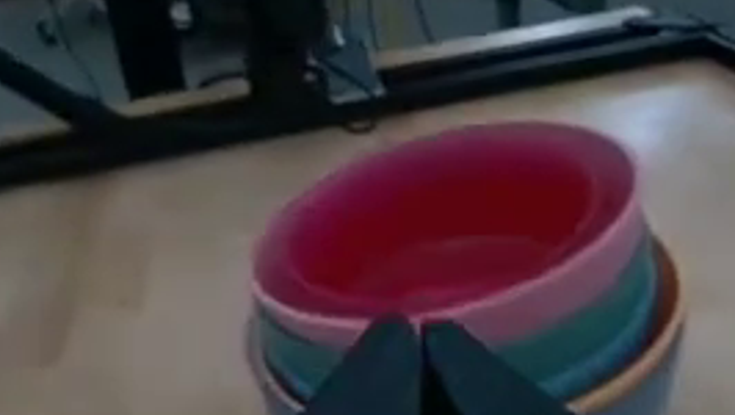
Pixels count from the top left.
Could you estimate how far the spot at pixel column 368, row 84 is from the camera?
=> About 30.7 inches from the camera.
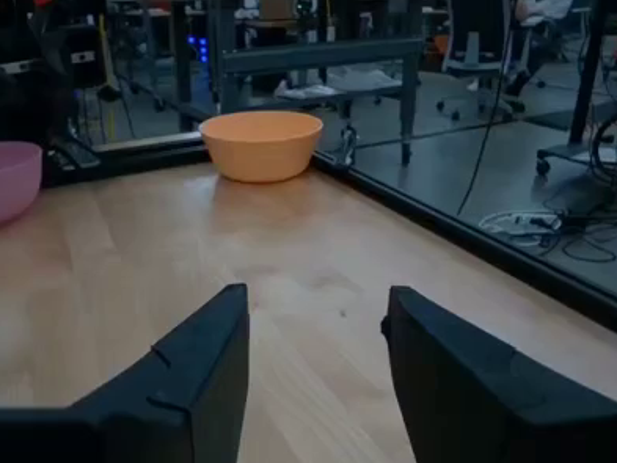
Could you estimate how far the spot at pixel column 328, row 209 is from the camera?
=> About 23.4 inches from the camera.
